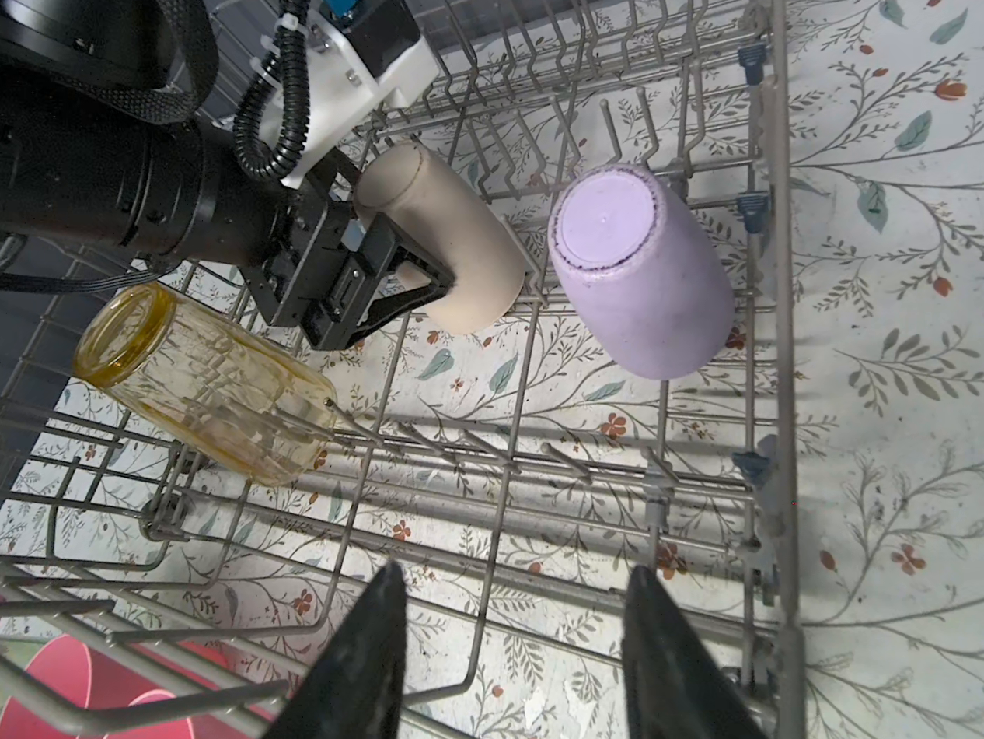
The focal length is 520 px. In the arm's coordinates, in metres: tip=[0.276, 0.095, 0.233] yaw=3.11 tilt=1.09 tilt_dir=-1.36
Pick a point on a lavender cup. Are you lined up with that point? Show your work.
Lavender cup: pixel (643, 275)
Where the gripper would land, going straight down: (692, 631)
Error right in the picture ~ 0.021 m, after correcting for the viewing angle (in raw pixels, the point is left of the landing spot)
Error up in the picture ~ 0.112 m
Picture right, in the arm's axes = (cos(yaw), sin(yaw)) = (cos(3.11), sin(3.11)) = (-1.000, 0.032)
Picture up, in the arm's axes = (-sin(yaw), cos(yaw)) = (-0.032, -1.000)
Move = error right * picture right + error up * picture up = 0.021 * (-1.000, 0.032) + 0.112 * (-0.032, -1.000) = (-0.025, -0.111) m
New position = tip + move = (0.276, 0.095) + (-0.025, -0.111) = (0.251, -0.016) m
Distance to move = sqrt((-0.025)**2 + (-0.111)**2) = 0.114 m
Lined up (within 0.02 m)? 0.114 >= 0.02, so no
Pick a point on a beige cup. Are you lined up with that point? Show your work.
Beige cup: pixel (441, 226)
Where the gripper would land, going straight down: (692, 631)
Error right in the picture ~ -0.086 m
Error up in the picture ~ 0.182 m
Picture right, in the arm's axes = (cos(yaw), sin(yaw)) = (cos(3.11), sin(3.11)) = (-1.000, 0.032)
Picture up, in the arm's axes = (-sin(yaw), cos(yaw)) = (-0.032, -1.000)
Move = error right * picture right + error up * picture up = -0.086 * (-1.000, 0.032) + 0.182 * (-0.032, -1.000) = (0.080, -0.185) m
New position = tip + move = (0.276, 0.095) + (0.080, -0.185) = (0.356, -0.090) m
Distance to move = sqrt(0.080**2 + (-0.185)**2) = 0.202 m
Lined up (within 0.02 m)? 0.202 >= 0.02, so no
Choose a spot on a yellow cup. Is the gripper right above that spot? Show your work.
Yellow cup: pixel (207, 380)
Where the gripper would land, going straight down: (692, 631)
Error right in the picture ~ -0.235 m
Error up in the picture ~ 0.119 m
Picture right, in the arm's axes = (cos(yaw), sin(yaw)) = (cos(3.11), sin(3.11)) = (-1.000, 0.032)
Picture up, in the arm's axes = (-sin(yaw), cos(yaw)) = (-0.032, -1.000)
Move = error right * picture right + error up * picture up = -0.235 * (-1.000, 0.032) + 0.119 * (-0.032, -1.000) = (0.231, -0.127) m
New position = tip + move = (0.276, 0.095) + (0.231, -0.127) = (0.507, -0.032) m
Distance to move = sqrt(0.231**2 + (-0.127)**2) = 0.264 m
Lined up (within 0.02 m)? 0.264 >= 0.02, so no
